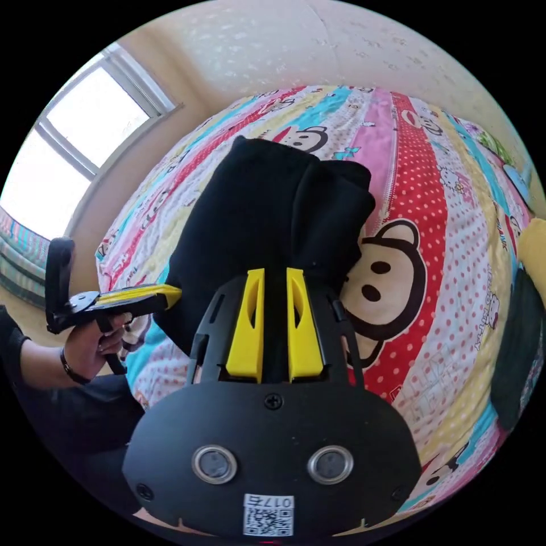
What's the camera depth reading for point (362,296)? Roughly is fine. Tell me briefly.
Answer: Estimated at 16 cm.
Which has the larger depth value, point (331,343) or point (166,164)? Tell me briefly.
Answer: It would be point (166,164).
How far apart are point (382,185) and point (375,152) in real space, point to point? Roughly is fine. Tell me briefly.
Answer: I get 11 cm.
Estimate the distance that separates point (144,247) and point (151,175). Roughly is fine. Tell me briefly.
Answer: 70 cm
